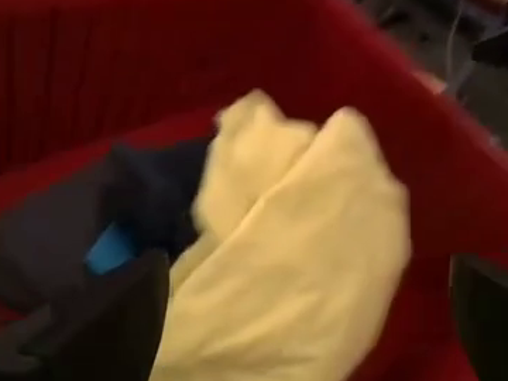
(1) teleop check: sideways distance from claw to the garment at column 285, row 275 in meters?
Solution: Left by 0.007 m.
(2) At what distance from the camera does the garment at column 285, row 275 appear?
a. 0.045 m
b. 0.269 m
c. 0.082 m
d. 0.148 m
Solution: b.
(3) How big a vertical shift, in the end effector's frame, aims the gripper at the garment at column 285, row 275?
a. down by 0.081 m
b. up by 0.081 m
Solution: a.
